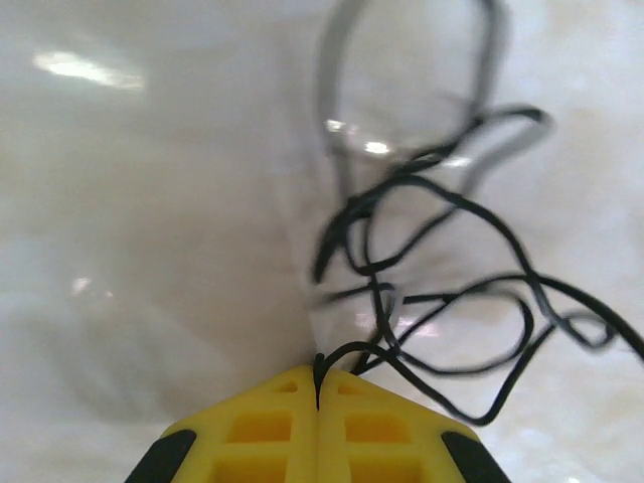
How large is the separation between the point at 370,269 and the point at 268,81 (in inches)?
1.71

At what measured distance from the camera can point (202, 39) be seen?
6.6 cm

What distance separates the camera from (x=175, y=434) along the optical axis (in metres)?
0.063

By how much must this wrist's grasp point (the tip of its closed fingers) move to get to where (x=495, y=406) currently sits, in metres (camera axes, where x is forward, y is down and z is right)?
(0.017, 0.011, 0.050)

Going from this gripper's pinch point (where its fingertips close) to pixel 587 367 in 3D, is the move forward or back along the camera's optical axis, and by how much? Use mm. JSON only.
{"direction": "forward", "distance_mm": 19}

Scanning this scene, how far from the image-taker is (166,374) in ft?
0.283

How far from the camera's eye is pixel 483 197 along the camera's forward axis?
0.284 feet

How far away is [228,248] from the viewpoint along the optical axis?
0.259 feet

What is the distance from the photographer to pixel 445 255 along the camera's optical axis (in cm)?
9.0

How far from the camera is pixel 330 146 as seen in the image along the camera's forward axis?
2.99 inches

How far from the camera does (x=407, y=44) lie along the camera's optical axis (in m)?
0.072

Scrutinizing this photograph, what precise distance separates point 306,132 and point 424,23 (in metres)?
0.029

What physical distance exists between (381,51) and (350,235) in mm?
36

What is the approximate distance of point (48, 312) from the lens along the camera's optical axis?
0.251 ft

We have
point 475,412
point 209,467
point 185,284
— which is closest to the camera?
point 209,467

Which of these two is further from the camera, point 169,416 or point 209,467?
point 169,416

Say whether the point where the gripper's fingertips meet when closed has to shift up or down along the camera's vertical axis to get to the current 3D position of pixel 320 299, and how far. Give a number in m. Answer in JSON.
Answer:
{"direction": "up", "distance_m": 0.022}

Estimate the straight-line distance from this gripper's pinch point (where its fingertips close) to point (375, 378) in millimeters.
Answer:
15

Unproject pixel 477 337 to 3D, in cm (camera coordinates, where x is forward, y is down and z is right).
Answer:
(10.0, 2.4, 4.1)

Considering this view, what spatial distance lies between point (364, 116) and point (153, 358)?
0.218 ft

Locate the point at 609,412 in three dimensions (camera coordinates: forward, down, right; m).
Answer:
(0.122, 0.052, 0.091)

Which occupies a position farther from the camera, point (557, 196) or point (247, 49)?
point (557, 196)

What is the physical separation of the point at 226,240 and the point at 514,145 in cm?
6.3

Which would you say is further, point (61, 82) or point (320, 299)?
point (320, 299)

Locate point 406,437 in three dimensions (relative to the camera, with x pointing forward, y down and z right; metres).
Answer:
(0.067, 0.033, 0.015)

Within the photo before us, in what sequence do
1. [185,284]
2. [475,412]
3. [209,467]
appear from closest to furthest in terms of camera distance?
[209,467], [185,284], [475,412]

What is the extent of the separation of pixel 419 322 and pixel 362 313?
15 millimetres
